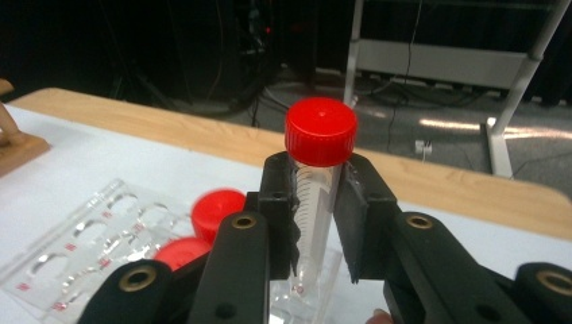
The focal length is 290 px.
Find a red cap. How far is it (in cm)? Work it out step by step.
Location: (320, 118)
Opposite edges: (287, 129), (354, 134)
Span in the image = √((354 − 287)² + (134 − 129)²) = 67 px
True span ≈ 1.7 cm
Distance = focal length × true span / span in the image = 290 × 1.7 / 67 = 7.4 cm
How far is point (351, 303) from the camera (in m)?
0.20
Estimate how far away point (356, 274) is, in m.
0.08
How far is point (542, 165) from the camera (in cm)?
125.0
